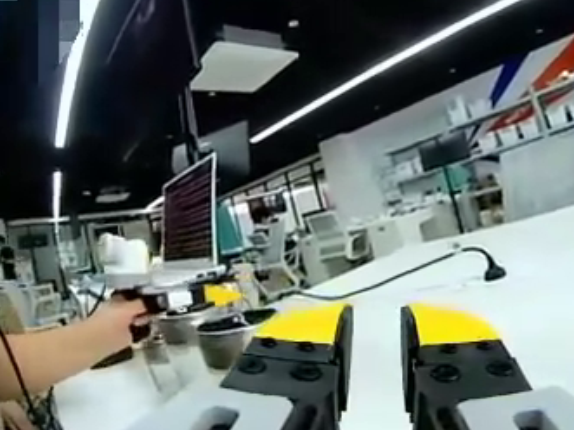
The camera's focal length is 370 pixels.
<question>Let me know whether pixel (319,25) is farther from the camera than 7 m. Write 1 for yes and 0 for no.</question>
<answer>0</answer>
<question>Kindly provide the distance between pixel (141,221) and pixel (321,92). Measure in m. A rough figure will do.</question>
<answer>Approximately 3.6 m</answer>
<question>How much distance separates the camera from pixel (141,221)? Measure in m. A rough figure will do.</question>
<answer>Approximately 5.9 m</answer>
<question>Who is nearer to the camera, pixel (314,23) or pixel (155,40)?</question>
<answer>Pixel (155,40)</answer>
<question>Of pixel (321,92) and pixel (205,39), which sits deeper in the scene?</question>
<answer>Pixel (321,92)</answer>
